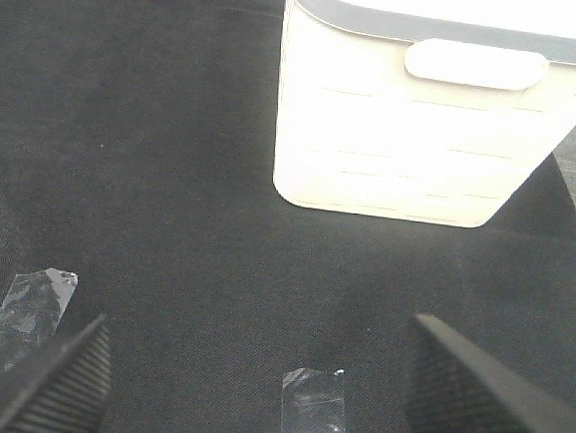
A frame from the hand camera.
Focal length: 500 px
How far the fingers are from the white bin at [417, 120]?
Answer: 11.5 in
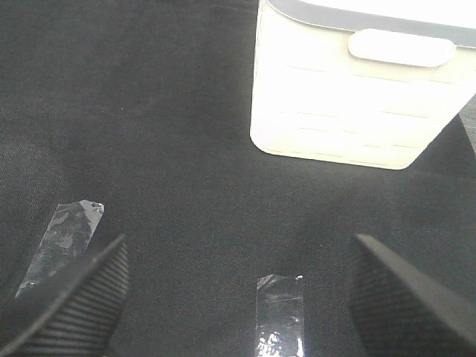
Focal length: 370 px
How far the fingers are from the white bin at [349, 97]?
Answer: 11.7 in
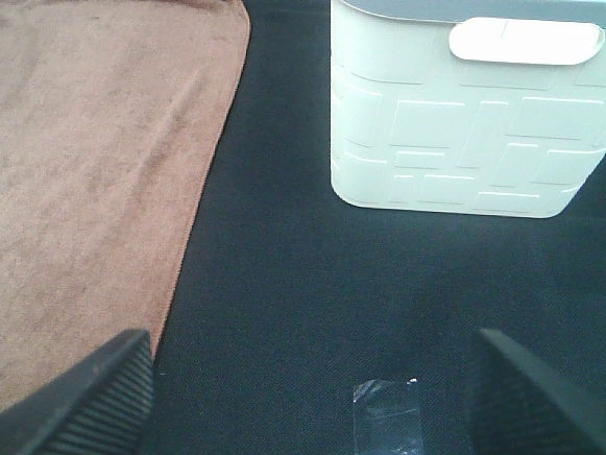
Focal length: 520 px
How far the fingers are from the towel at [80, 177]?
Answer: 16.5 in
